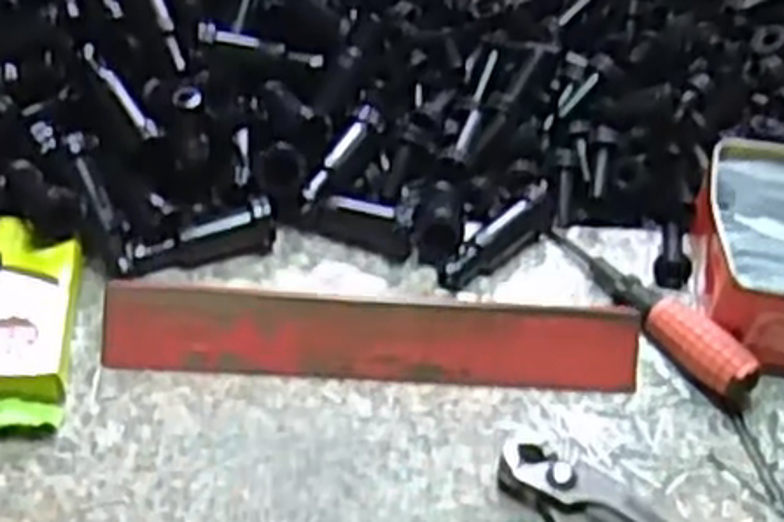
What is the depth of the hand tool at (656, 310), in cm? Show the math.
Edge pixels: (553, 228), (751, 390)
Physical size across the view ~ 11.5 cm
Size in the image = sqrt((751 - 553)**2 + (390 - 228)**2) = 256 px
Focal length ~ 1170 px
Depth = focal length * physical size / size in the image = 1170 * 11.5 / 256 = 52.6 cm
